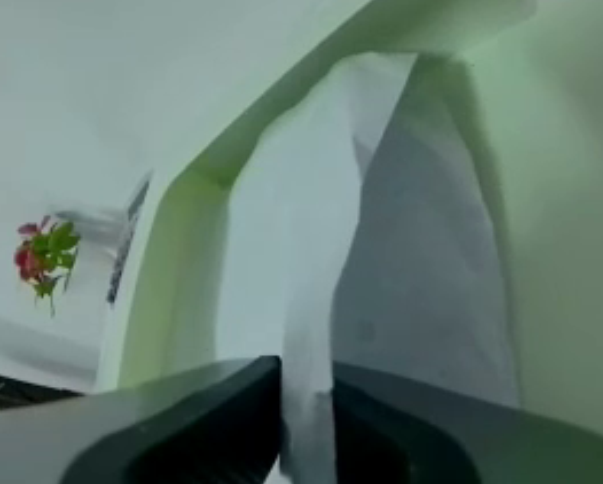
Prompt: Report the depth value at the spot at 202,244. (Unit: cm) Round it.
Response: The camera is 19cm from the spot at 202,244.

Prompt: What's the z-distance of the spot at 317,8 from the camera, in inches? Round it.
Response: It's 10in away.

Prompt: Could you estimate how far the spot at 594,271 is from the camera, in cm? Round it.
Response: It's about 8cm away.

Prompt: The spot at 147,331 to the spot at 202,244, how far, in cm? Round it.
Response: That's roughly 6cm.

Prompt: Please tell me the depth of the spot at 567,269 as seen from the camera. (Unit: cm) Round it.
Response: 8cm from the camera.

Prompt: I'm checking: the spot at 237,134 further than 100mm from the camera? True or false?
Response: True

